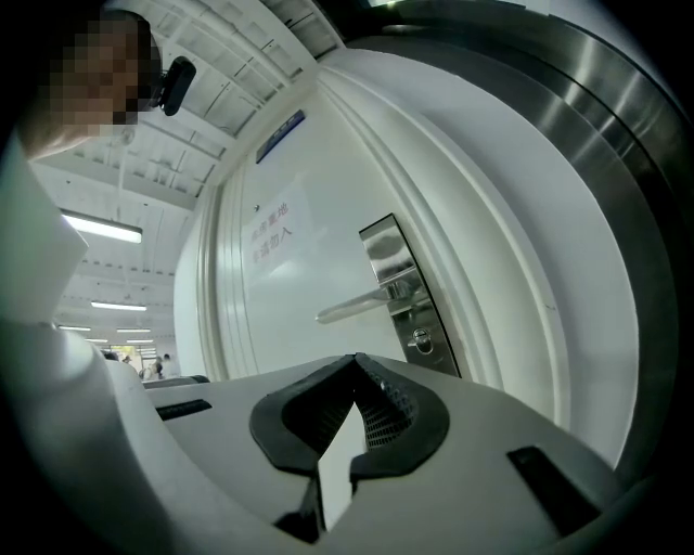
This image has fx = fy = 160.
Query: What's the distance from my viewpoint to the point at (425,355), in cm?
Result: 20.5
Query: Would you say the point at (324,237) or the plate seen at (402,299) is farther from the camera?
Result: point at (324,237)
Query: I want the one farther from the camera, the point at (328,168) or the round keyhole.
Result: point at (328,168)
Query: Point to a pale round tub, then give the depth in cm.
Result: Can't see any pale round tub.
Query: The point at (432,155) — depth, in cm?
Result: 19.7
